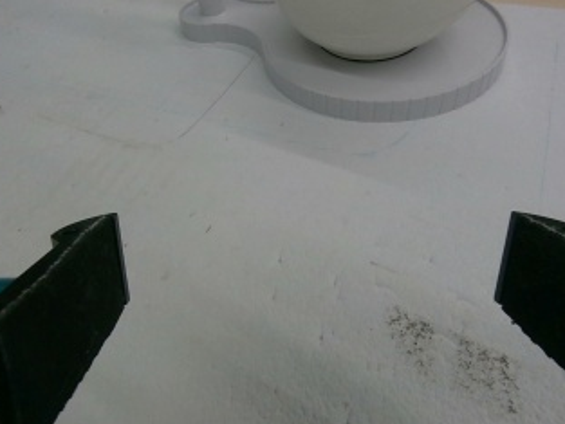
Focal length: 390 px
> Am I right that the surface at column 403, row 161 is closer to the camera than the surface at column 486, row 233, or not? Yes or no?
no
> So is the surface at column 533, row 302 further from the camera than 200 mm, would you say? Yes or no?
no
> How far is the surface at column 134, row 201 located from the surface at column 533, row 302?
196 mm
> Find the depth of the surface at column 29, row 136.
267 mm
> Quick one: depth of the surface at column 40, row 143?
261 mm
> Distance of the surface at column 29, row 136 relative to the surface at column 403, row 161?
251 mm
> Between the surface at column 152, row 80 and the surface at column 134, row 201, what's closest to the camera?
the surface at column 134, row 201
